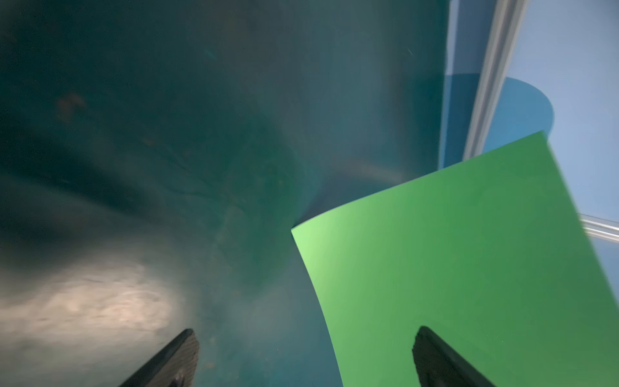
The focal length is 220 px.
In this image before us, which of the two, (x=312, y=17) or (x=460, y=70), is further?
(x=460, y=70)

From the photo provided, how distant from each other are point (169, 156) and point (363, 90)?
190 mm

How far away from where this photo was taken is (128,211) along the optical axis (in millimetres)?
102

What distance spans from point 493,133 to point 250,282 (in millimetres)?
585

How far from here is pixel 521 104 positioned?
1.337 feet

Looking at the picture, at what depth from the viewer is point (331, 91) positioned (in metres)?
0.184

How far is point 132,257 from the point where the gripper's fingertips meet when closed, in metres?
0.092

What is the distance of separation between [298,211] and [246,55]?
0.121 m

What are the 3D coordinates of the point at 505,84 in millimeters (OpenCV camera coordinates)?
(358, -198, 391)

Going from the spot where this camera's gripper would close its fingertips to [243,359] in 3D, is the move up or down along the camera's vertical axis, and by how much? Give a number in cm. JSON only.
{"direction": "down", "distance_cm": 9.4}

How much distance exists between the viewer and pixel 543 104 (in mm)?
391

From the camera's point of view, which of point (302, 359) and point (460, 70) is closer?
point (302, 359)

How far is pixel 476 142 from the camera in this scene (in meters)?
0.475

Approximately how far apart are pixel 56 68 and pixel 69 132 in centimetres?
2.0

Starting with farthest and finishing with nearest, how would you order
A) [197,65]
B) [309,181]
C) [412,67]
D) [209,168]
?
[412,67]
[309,181]
[209,168]
[197,65]

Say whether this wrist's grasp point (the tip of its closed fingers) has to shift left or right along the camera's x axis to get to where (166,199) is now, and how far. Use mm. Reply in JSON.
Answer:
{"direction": "left", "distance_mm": 73}

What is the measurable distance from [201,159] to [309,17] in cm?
11.3

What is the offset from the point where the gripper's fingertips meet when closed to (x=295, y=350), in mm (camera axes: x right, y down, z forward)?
(-16, 140, 203)

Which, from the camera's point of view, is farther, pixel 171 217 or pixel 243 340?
pixel 243 340

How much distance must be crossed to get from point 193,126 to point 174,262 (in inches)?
2.91

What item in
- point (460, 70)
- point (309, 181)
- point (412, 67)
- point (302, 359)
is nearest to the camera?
point (309, 181)

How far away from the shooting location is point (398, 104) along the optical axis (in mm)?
296

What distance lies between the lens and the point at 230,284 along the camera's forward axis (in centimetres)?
16.7

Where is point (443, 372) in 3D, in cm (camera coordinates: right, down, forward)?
(4.6, 5.4, 7.2)

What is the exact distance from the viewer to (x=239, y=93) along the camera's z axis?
12.5cm

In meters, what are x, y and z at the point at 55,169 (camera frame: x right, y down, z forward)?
(-0.094, -0.011, 0.081)

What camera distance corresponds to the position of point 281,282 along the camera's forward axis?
220mm
